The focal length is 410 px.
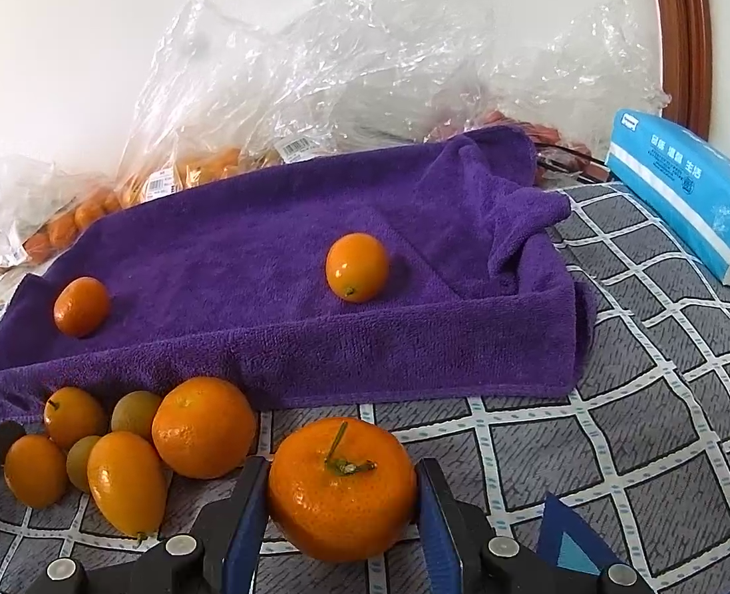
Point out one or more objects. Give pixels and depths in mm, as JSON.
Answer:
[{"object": "purple towel", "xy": [269, 284], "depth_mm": 231}]

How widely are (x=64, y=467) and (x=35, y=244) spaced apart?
0.363m

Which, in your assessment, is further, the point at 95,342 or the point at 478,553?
the point at 95,342

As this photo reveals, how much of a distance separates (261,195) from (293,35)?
205 mm

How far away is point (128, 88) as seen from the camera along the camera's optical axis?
1.341 ft

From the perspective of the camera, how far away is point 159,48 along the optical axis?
32.6 centimetres

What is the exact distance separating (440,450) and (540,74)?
397mm

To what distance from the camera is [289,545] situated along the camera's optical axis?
0.371 ft

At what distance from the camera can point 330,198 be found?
31.0 cm

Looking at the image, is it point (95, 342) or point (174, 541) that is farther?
point (95, 342)

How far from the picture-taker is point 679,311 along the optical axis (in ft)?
0.528

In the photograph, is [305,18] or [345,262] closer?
[345,262]

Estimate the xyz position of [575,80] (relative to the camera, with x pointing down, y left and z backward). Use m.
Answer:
(-0.231, -0.214, -0.339)

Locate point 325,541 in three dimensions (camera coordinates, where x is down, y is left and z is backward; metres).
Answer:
(0.060, 0.009, -0.089)

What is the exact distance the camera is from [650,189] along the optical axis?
23.6 cm

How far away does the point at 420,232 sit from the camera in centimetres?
25.2

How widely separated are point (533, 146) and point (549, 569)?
0.306 metres

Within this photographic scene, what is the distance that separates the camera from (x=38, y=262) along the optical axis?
1.248ft
